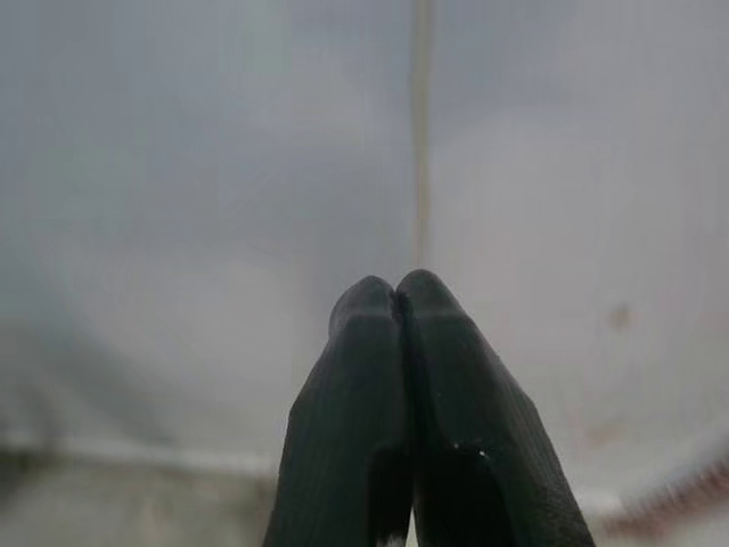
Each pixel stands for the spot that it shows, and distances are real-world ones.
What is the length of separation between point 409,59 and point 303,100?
0.05 m

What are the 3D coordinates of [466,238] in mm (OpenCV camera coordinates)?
(58, -17, 261)

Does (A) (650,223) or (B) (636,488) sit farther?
(B) (636,488)

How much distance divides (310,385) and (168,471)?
2.802 ft

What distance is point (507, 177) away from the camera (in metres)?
0.23

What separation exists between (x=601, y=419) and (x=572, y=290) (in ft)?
0.61

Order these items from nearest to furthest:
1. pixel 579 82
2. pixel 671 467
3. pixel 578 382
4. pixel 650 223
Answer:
pixel 579 82 → pixel 650 223 → pixel 578 382 → pixel 671 467

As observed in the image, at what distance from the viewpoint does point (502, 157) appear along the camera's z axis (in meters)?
0.22

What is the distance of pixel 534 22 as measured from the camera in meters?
0.17

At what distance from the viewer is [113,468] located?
0.81 metres

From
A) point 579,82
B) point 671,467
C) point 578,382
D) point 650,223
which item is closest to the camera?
point 579,82

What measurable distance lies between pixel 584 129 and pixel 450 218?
3.07 inches

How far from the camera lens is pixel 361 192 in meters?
0.25

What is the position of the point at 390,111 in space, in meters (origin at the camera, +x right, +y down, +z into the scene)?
(0.012, -0.072, 0.210)

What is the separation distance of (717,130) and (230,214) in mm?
243

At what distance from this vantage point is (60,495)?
2.701 ft

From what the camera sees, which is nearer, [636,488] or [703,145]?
[703,145]

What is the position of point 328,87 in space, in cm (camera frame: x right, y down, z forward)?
(-1.6, -8.1, 20.5)

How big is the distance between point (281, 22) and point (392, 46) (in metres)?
0.05

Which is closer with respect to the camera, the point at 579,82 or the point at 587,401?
the point at 579,82

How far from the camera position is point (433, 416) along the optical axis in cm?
6.1

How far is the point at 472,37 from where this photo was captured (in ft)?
0.59

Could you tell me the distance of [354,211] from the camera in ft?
0.84
